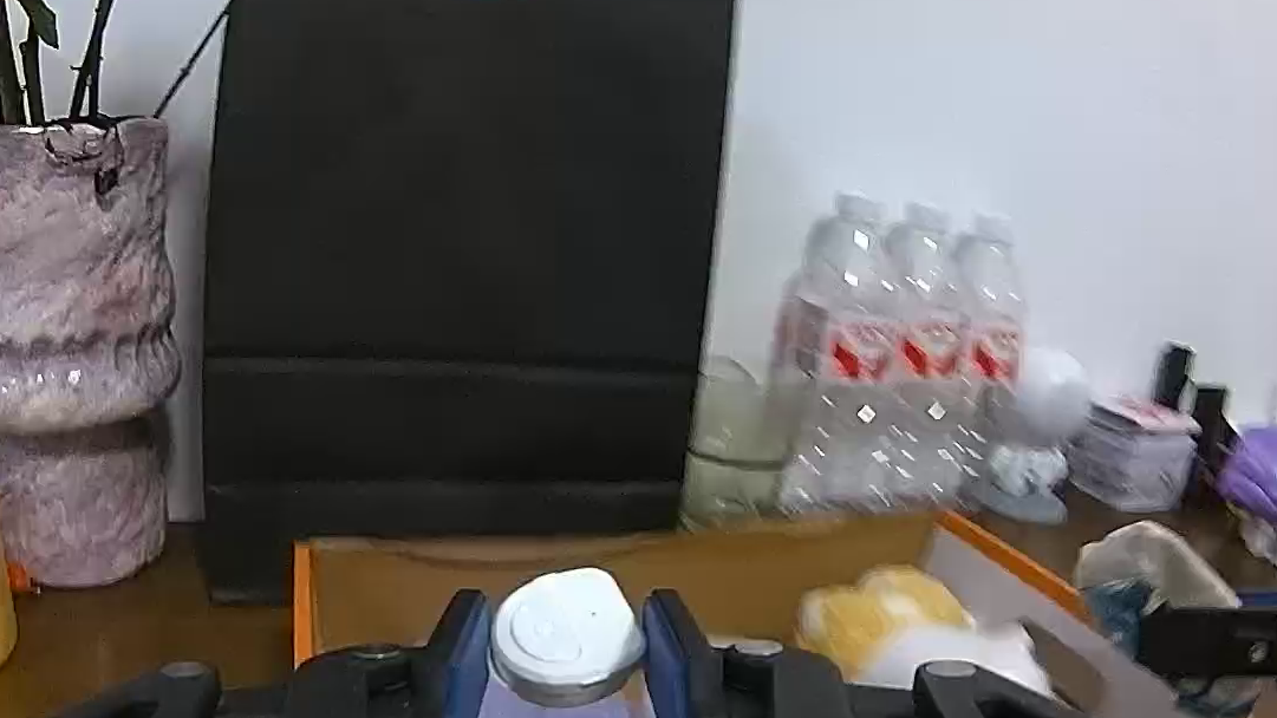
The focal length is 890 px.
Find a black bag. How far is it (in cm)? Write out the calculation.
Position in the image: (463, 267)
Edges: (205, 268), (707, 311)
Size in pixels = √((707 − 205)² + (311 − 268)²) = 504 px
Physical size ≈ 25.3 cm
Distance from the camera = focal length × physical size / size in pixels = 890 × 25.3 / 504 = 44.7 cm
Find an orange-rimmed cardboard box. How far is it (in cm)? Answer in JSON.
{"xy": [310, 586], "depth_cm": 32.7}
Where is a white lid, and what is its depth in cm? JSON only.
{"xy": [569, 639], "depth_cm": 13.5}
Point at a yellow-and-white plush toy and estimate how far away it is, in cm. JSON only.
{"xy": [900, 627], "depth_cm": 35.0}
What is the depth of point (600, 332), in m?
0.451
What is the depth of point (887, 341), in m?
0.575
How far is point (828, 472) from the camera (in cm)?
60.7
